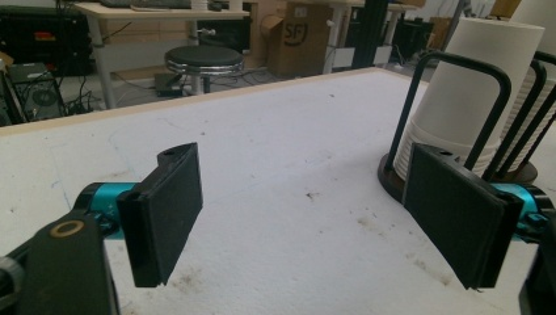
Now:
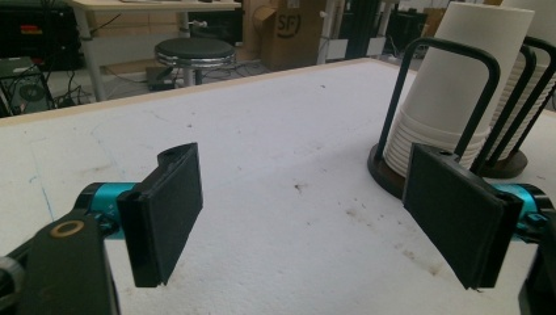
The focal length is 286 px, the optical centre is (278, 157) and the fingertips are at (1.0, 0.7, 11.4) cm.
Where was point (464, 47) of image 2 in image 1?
[475, 62]
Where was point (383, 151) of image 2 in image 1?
[393, 161]
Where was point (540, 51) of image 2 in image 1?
[550, 66]
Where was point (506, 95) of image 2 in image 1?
[517, 108]
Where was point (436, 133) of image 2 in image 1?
[446, 144]
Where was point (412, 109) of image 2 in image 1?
[423, 121]
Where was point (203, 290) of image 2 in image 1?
[220, 295]
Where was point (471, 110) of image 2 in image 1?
[482, 123]
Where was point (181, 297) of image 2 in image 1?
[199, 301]
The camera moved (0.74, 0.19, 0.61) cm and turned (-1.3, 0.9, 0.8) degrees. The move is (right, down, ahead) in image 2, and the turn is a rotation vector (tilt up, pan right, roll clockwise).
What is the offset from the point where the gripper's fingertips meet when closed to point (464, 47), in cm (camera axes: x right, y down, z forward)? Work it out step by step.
Match in image 1: (475, 62)
Lens distortion: small
Corrected for the turn = (475, 62) rotated by (1.3, -0.9, -0.8) degrees = (469, 53)
Shift in y = 53 - 47 = 6 px, too small to triangulate
Depth by eye ≈ 18.5 cm
Right of the camera ≈ 12.2 cm
Down from the camera ≈ -7.2 cm
Offset = (right, down, depth) - fingertips = (12.2, -7.2, 18.5) - (1.0, 0.7, 11.4) = (11.2, -7.9, 7.1) cm
If I closed now, would that point be between the fingertips? no
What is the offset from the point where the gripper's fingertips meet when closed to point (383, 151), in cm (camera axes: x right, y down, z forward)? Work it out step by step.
Match in image 1: (393, 161)
Lens distortion: small
Corrected for the turn = (393, 161) rotated by (1.3, -0.9, -0.8) degrees = (388, 153)
Shift in x = 388 - 383 = 5 px, too small to triangulate
Depth by eye ≈ 27.6 cm
Right of the camera = (x - centre x) * depth / focal length = (383 - 278) * 27.6 / 286 = 10.1 cm
Down from the camera = (y - centre y) * depth / focal length = (151 - 157) * 27.6 / 286 = -0.6 cm
Offset = (right, down, depth) - fingertips = (10.1, -0.6, 27.6) - (1.0, 0.7, 11.4) = (9.1, -1.3, 16.2) cm
If I closed now, would that point be between the fingertips? no
